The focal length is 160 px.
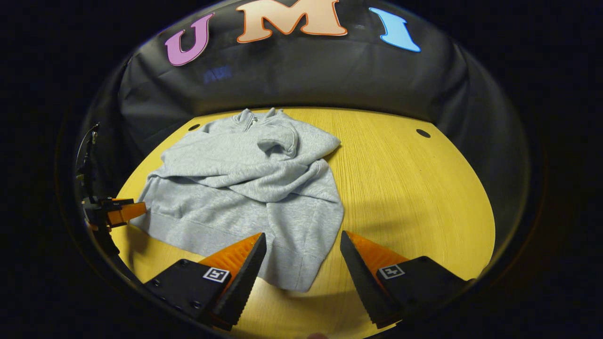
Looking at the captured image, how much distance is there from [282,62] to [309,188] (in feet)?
1.605

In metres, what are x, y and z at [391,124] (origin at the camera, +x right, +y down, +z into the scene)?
(0.302, -0.188, 0.427)

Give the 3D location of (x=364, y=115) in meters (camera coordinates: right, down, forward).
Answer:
(0.222, -0.234, 0.475)

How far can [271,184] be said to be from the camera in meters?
0.211

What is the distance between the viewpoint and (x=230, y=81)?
0.435 meters

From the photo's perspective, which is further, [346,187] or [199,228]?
[346,187]

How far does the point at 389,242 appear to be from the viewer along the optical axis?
6.50 inches

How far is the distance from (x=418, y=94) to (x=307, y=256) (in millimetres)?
689

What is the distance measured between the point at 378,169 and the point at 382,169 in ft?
0.034

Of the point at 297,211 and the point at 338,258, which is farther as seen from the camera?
the point at 297,211

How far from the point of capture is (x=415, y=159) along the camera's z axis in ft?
0.956

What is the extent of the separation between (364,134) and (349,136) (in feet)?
0.156

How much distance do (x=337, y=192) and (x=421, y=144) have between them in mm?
347

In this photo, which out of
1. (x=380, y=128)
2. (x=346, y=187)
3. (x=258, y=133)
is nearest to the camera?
(x=346, y=187)

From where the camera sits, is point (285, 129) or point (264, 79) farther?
point (264, 79)

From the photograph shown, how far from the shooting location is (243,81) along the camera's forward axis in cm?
44.3

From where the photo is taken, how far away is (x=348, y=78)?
16.31 inches

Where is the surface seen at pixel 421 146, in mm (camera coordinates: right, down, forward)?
(342, -87, 331)

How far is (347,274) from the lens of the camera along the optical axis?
0.136 metres

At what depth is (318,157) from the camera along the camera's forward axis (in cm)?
26.2

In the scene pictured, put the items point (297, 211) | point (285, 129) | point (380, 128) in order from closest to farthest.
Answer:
point (297, 211)
point (285, 129)
point (380, 128)

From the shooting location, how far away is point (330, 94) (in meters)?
0.478

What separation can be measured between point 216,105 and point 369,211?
2.324 ft
